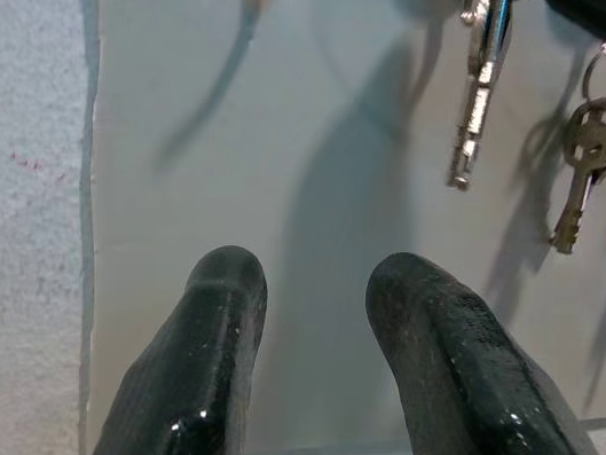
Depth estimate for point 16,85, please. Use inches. 4.9 inches
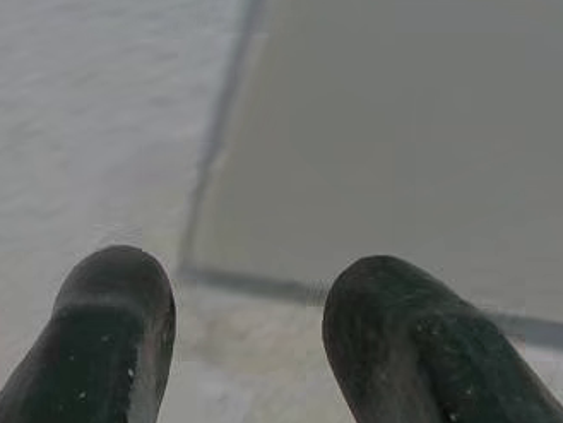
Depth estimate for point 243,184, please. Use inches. 5.9 inches
